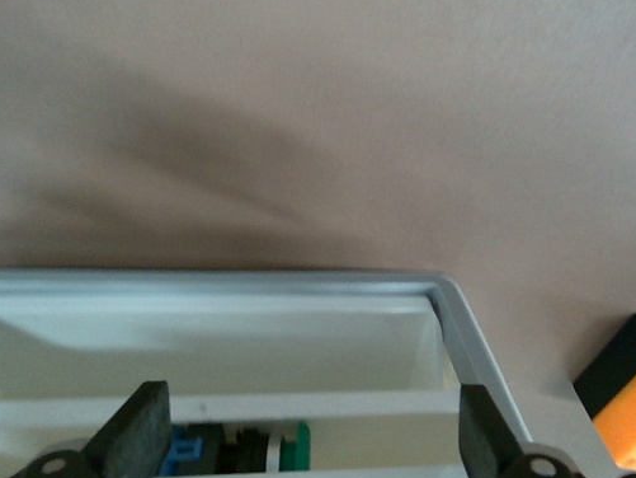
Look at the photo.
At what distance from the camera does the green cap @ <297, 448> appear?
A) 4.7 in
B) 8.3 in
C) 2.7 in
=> B) 8.3 in
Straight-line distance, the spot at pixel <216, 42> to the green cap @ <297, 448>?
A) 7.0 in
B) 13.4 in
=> A) 7.0 in
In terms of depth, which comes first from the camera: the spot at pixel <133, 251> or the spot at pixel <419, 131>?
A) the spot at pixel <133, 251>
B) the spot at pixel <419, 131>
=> B) the spot at pixel <419, 131>
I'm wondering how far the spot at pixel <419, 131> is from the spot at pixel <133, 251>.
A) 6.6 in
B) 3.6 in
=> A) 6.6 in
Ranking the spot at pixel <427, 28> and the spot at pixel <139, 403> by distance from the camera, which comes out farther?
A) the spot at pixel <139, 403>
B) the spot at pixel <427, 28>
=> B) the spot at pixel <427, 28>
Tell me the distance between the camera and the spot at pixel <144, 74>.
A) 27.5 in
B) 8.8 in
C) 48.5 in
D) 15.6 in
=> B) 8.8 in
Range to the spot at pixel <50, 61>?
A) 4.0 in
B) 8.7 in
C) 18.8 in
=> B) 8.7 in
